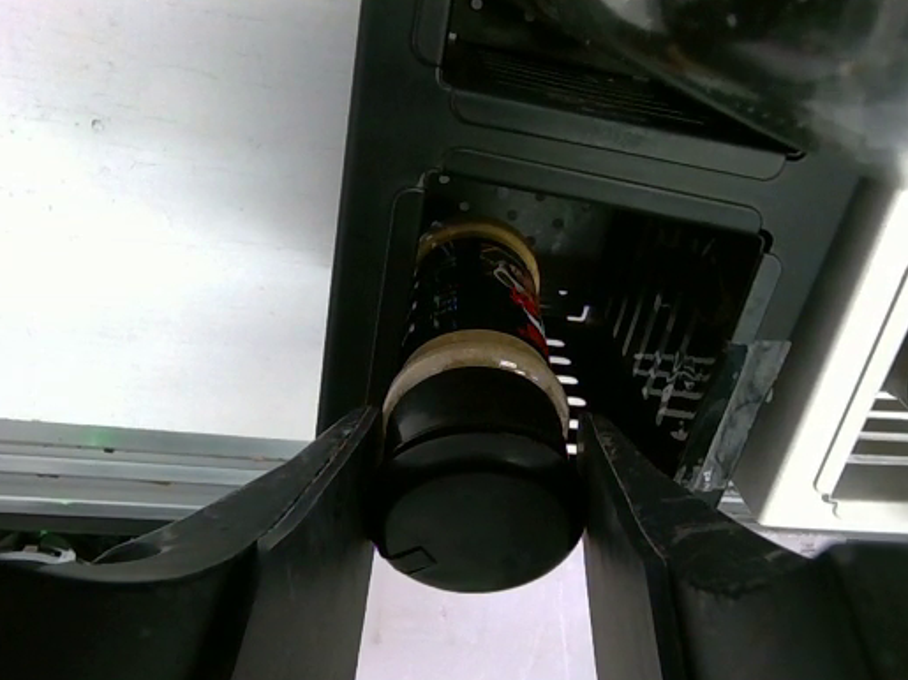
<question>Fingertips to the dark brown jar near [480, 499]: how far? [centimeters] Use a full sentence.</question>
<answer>The separation between the fingertips and the dark brown jar near [480, 499] measures 3.1 cm.</answer>
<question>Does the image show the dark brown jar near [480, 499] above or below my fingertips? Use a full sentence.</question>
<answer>The dark brown jar near [480, 499] appears below the fingertips in the image.</answer>
